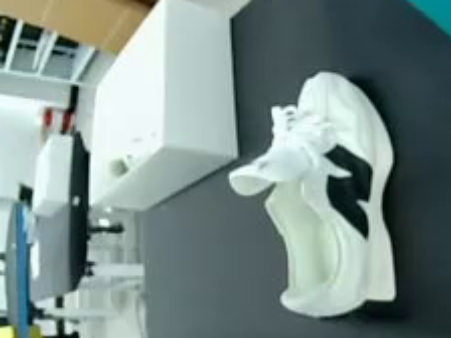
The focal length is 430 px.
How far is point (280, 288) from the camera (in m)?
0.601
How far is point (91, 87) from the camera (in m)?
4.292
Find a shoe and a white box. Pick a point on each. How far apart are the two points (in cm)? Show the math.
Shoe: pixel (327, 163), depth ≈ 43.9 cm
White box: pixel (166, 103), depth ≈ 61.6 cm
Gap in the image plane ≈ 25.5 cm
Depth gap = 61.6 - 43.9 = 17.7 cm
Total distance = sqrt(gap in the image plane^2 + depth gap^2) = sqrt(25.5^2 + 17.7^2) = 31.0 cm
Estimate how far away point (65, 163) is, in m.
1.706
